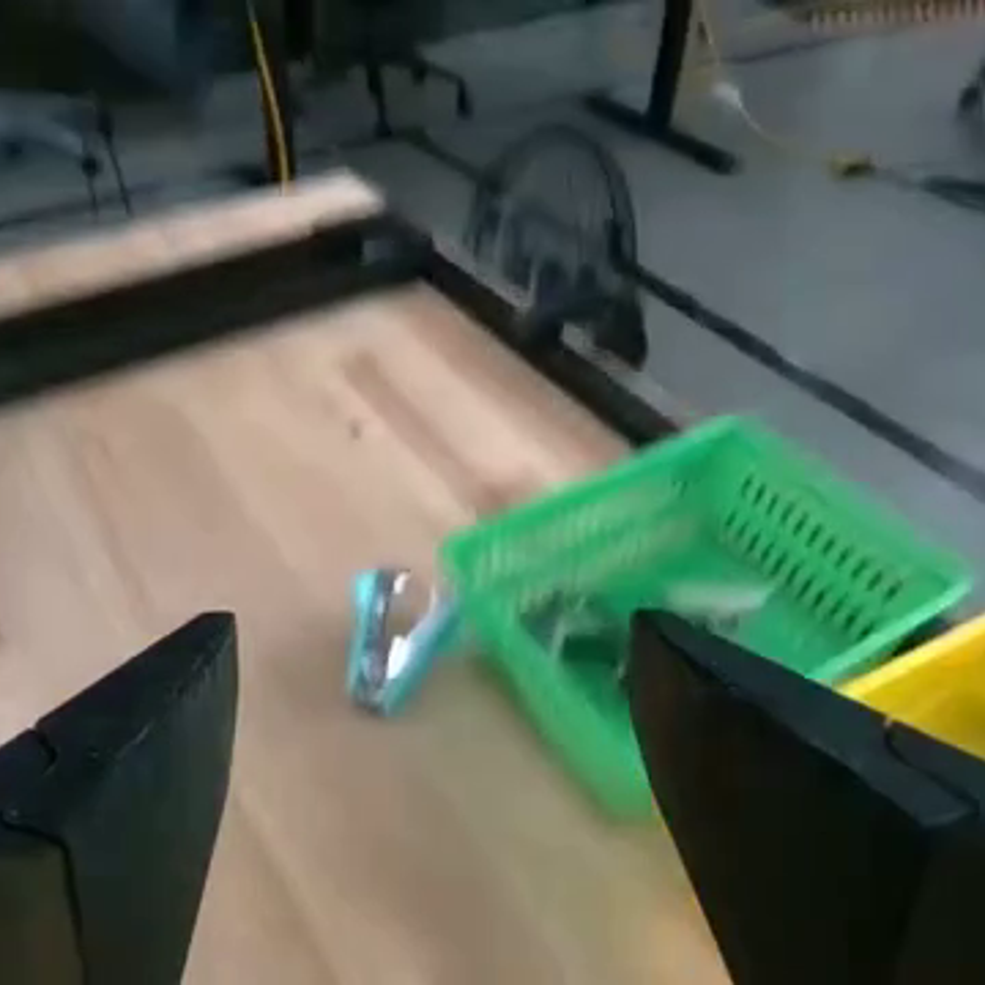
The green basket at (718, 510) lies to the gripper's right.
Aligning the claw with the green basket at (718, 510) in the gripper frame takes 147 mm right and 90 mm down.
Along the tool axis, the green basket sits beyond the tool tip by 271 mm.
